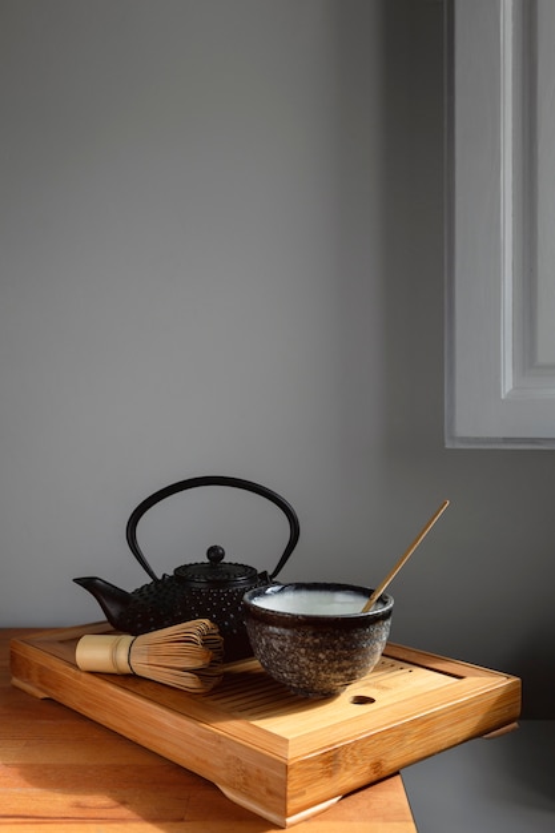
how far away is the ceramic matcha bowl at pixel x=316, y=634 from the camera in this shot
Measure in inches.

36.0 in.

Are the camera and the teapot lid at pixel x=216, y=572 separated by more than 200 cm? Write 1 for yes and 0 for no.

0

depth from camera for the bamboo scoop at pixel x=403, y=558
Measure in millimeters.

970 mm.

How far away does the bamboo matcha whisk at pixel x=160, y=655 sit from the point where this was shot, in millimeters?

985 mm.

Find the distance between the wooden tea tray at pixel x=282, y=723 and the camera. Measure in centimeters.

90.9 cm.

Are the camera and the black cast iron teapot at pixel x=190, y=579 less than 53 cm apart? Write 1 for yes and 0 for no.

0

